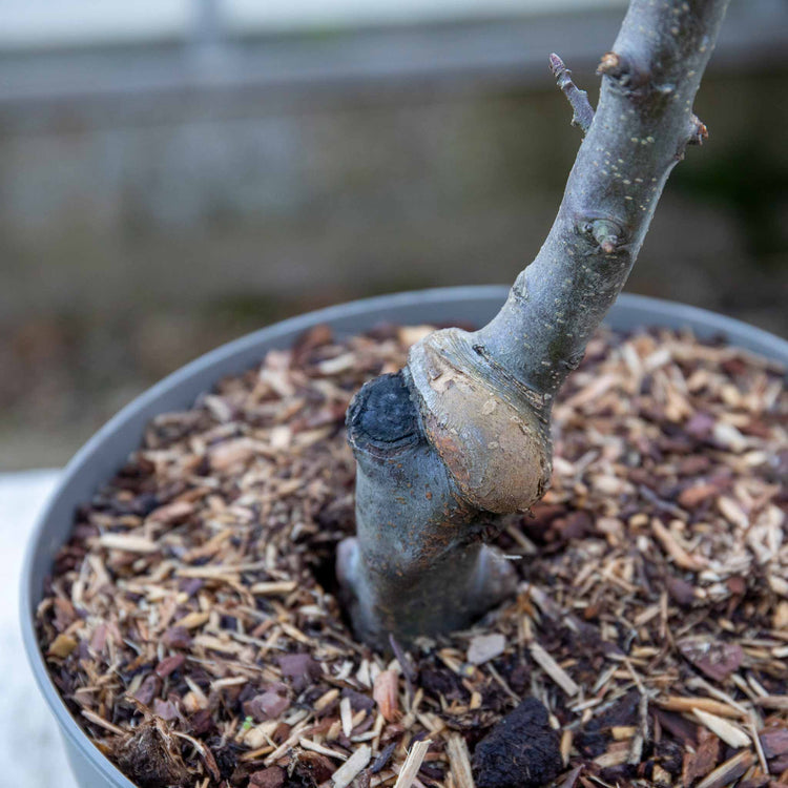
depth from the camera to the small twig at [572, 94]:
34 cm
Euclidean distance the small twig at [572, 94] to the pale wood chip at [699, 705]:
20 cm
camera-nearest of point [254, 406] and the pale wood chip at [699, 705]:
the pale wood chip at [699, 705]
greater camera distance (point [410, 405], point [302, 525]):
point [302, 525]
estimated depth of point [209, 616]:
44 cm
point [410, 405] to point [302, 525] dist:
12 cm
